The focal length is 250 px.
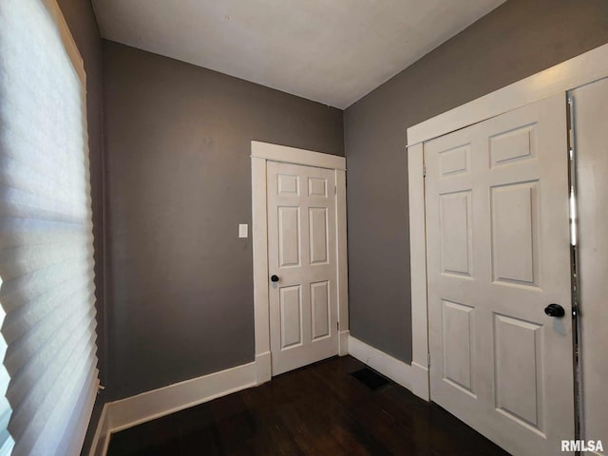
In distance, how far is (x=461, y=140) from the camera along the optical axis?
66.7 inches

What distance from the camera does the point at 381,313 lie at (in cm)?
233

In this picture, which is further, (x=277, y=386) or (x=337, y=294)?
(x=337, y=294)

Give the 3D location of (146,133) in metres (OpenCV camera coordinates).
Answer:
(-1.14, -0.68, 1.82)

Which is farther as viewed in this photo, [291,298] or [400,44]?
[291,298]

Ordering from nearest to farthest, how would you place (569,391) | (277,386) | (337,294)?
(569,391), (277,386), (337,294)

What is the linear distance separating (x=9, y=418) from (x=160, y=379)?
1.49m

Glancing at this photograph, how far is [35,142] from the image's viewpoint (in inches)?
29.2

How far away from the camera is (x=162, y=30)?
5.44 feet

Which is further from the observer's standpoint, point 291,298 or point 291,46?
point 291,298

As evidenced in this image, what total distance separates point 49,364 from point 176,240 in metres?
1.23

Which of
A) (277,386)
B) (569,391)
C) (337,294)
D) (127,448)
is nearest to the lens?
(569,391)

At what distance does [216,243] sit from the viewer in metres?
2.05

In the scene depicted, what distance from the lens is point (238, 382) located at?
2096mm

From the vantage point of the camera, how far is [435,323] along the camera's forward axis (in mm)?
1868

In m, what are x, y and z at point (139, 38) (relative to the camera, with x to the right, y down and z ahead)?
(-1.13, -1.29, 1.72)

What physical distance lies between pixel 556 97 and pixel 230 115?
211cm

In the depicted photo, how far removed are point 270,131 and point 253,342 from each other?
189cm

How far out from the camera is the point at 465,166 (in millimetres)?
1678

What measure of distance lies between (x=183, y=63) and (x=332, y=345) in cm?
285

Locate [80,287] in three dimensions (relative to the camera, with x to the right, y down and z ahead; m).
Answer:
(-0.97, 0.26, 1.09)

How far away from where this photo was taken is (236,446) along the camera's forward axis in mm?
1549

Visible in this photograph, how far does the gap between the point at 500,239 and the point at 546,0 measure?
4.23ft
